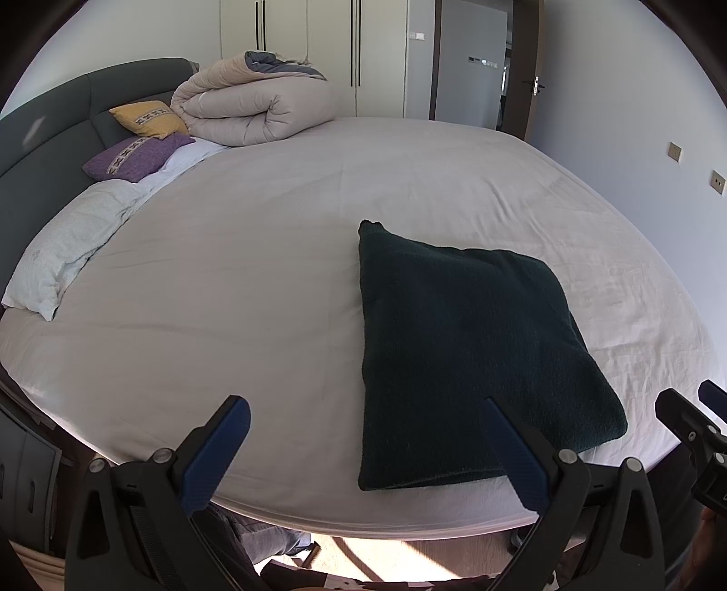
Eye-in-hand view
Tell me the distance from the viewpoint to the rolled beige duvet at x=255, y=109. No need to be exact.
37 inches.

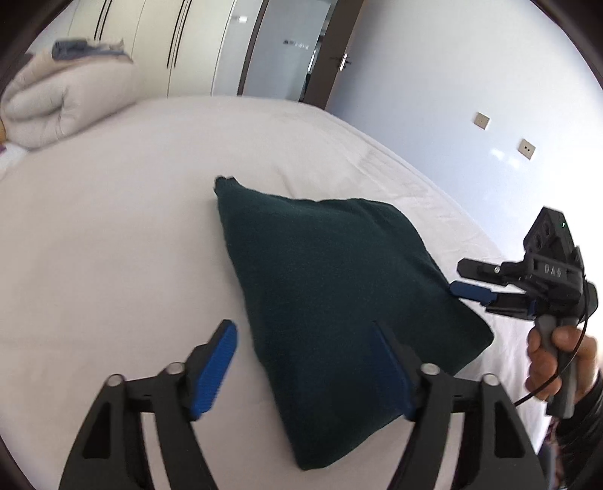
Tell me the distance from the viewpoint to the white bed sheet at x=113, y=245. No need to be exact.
8 inches.

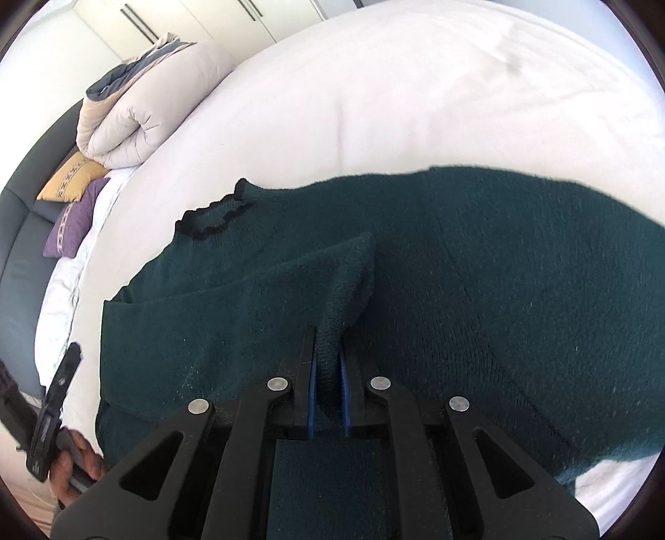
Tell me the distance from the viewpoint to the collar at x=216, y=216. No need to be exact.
10 inches.

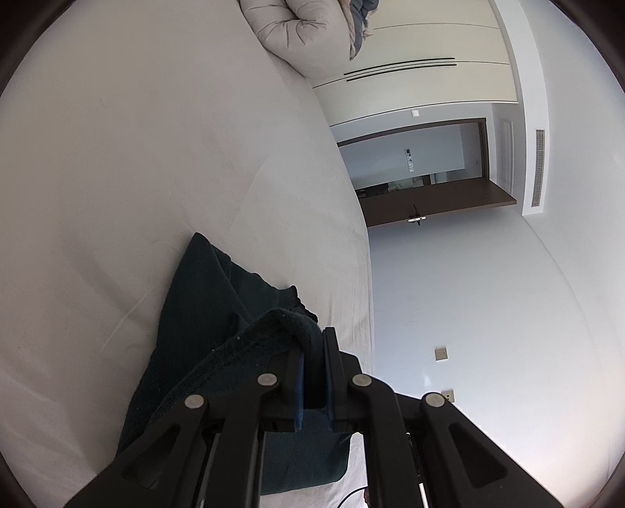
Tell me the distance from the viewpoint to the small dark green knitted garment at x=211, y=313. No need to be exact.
8 inches.

